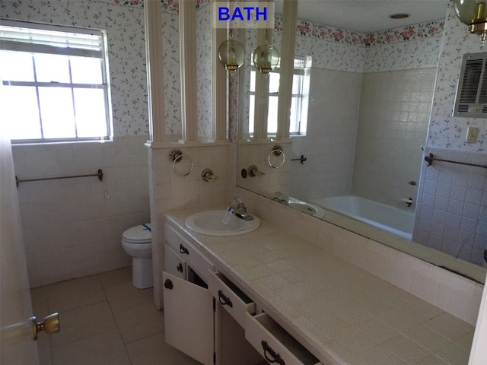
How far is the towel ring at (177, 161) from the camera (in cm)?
220.3
